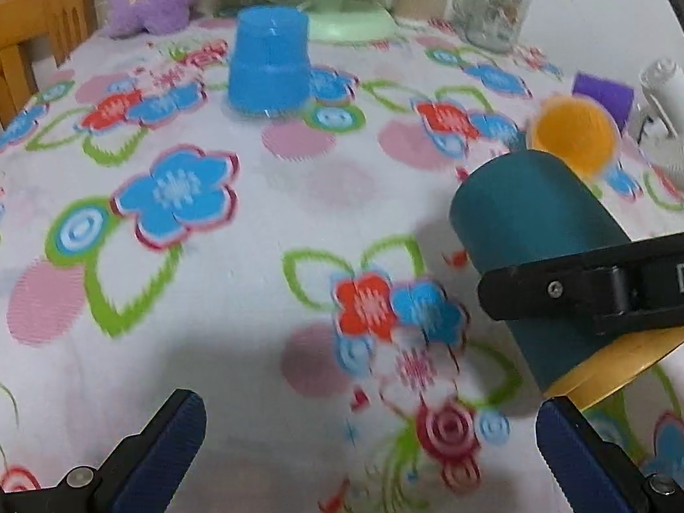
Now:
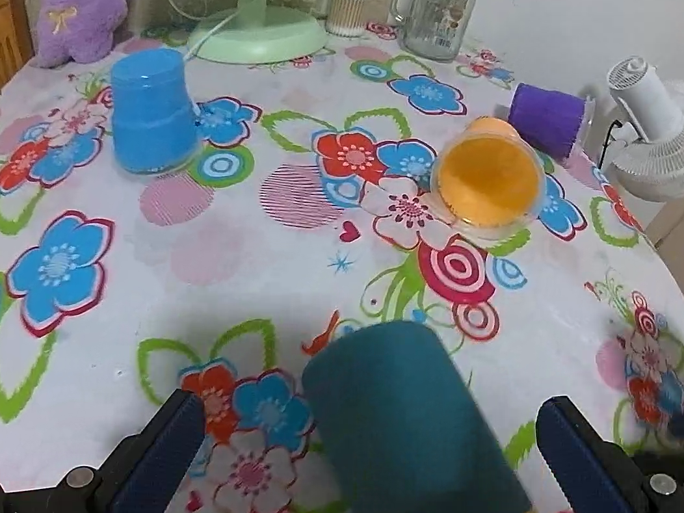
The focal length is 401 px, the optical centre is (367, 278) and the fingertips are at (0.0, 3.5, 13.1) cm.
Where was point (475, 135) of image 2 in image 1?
[559, 104]
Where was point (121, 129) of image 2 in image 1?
[243, 72]
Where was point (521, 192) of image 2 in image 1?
[595, 156]
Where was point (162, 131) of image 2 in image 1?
[284, 78]
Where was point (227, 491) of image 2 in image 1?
[393, 385]
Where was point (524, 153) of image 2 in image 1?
[603, 118]
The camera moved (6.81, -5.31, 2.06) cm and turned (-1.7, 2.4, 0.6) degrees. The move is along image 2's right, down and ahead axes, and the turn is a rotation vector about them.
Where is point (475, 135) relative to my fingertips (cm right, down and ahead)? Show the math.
Same point in image 1: (559, 104)
Lens distortion: too large to triangulate
Depth ≈ 23.7 cm
Right of the camera ≈ 6.9 cm
Down from the camera ≈ -9.1 cm
Offset = (right, down, depth) - fingertips = (6.9, -9.1, 23.7) - (0.0, 3.5, 13.1) = (6.9, -12.6, 10.6) cm
Between the fingers? no
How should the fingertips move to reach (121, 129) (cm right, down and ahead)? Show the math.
Same point in image 1: (243, 72)
Lens distortion: too large to triangulate
Depth ≈ 22.2 cm
Right of the camera ≈ -16.8 cm
Down from the camera ≈ -10.2 cm
Offset = (right, down, depth) - fingertips = (-16.8, -10.2, 22.2) - (0.0, 3.5, 13.1) = (-16.8, -13.7, 9.1) cm
Between the fingers? no
